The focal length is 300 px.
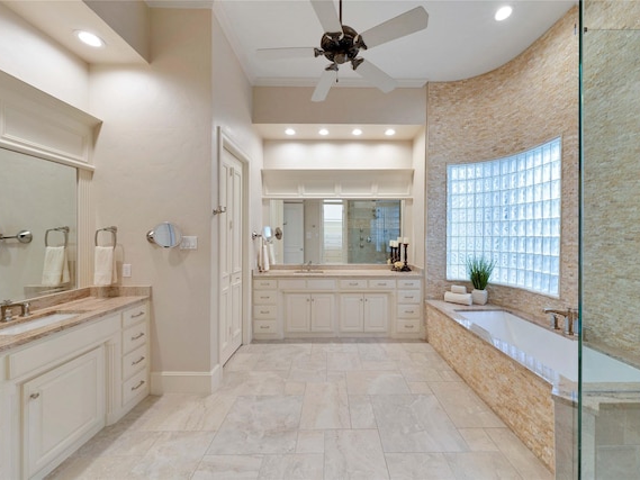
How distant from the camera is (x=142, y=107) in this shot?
263cm

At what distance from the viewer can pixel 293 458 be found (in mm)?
1832

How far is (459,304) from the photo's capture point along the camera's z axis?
363cm

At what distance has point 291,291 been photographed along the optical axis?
13.4 feet

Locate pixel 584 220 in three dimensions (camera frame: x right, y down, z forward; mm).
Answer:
(1214, -87, 1315)

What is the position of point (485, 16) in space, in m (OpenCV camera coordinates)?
(1.55, -2.09, 2.71)

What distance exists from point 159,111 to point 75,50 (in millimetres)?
713

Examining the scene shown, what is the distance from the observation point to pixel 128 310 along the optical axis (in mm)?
2395

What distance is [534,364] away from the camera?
75.7 inches

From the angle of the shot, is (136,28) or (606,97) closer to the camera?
(606,97)

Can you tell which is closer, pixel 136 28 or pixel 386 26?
pixel 386 26

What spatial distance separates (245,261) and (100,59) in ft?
7.77

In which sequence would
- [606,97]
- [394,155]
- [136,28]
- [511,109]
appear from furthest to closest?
[394,155], [511,109], [136,28], [606,97]

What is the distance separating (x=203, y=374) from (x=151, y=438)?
0.62 m

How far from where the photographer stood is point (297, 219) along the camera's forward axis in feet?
15.3

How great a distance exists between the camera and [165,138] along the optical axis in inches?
103

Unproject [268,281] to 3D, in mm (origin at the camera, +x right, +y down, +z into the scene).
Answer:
(-699, 569, 4061)

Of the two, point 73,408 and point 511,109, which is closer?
point 73,408

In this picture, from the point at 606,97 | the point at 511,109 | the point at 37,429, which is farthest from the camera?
the point at 511,109

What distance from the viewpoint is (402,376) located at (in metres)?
2.93

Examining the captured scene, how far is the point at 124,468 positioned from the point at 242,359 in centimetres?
162

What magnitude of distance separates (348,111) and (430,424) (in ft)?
11.8

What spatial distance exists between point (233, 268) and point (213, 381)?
1238 millimetres
